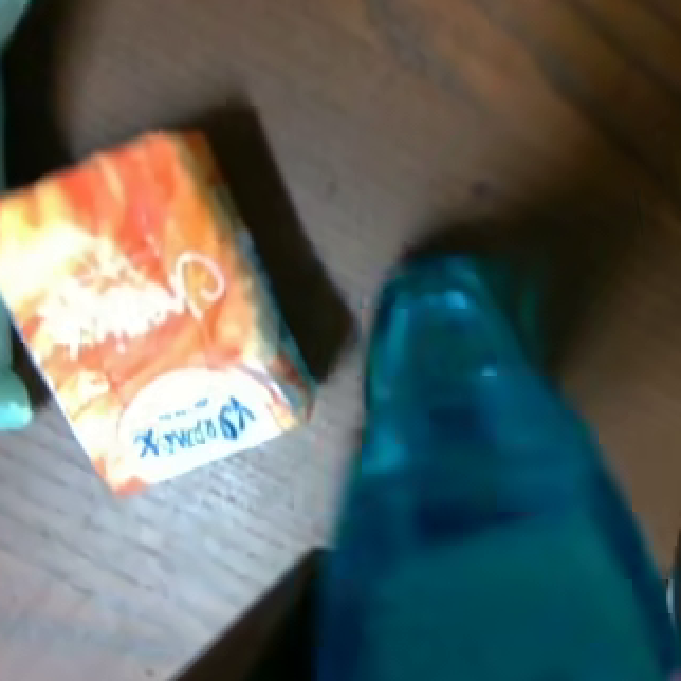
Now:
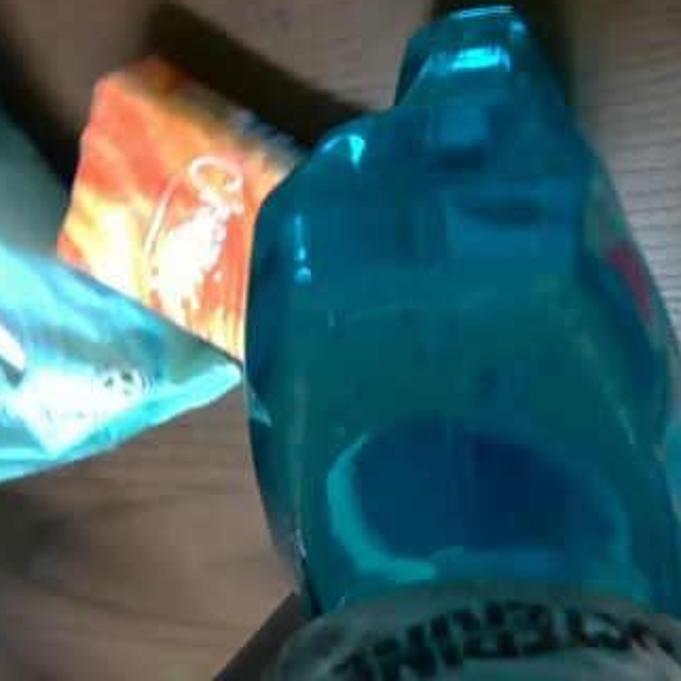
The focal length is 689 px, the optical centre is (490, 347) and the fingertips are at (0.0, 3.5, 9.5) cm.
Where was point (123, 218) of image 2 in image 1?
[76, 245]
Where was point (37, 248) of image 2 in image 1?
out of view
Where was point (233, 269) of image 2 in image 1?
[145, 351]
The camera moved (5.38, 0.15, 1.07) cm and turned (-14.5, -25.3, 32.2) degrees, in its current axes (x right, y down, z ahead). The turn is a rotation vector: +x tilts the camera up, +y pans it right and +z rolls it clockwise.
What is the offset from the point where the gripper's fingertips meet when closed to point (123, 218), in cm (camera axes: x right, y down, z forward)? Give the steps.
Match in image 1: (76, 245)
Lens distortion: small
Corrected for the turn = (76, 245) rotated by (14.5, 25.3, -32.2) degrees = (366, 229)
Shift in x = 366 - 123 = 243 px
Pixels from centre = 366 - 490 = -124 px
Depth = (focal length * move right - pixels from centre * move ahead) / shift = (689 * 5.38 - (-124) * 1.07) / 243 = (3706.82 - (-132.68)) / 243 = 3839.5 / 243 = 15.8 cm
Right of the camera = (x - centre x) * depth / focal length = (123 - 490) * 15.8 / 689 = -8.4 cm
Down from the camera = (y - centre y) * depth / focal length = (218 - 347) * 15.8 / 689 = -3.0 cm
Offset = (right, down, depth) - fingertips = (-8.4, -3.0, 15.8) - (0.0, 3.5, 9.5) = (-8.4, -6.5, 6.3) cm
Between the fingers? no
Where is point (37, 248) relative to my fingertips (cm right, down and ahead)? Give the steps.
Match in image 1: out of view, so can't triangulate
Depth ~ 16.5 cm
Right of the camera ~ -11.0 cm
Down from the camera ~ -2.4 cm
Offset = (right, down, depth) - fingertips = (-11.0, -2.4, 16.5) - (0.0, 3.5, 9.5) = (-11.0, -5.9, 7.0) cm
Between the fingers? no
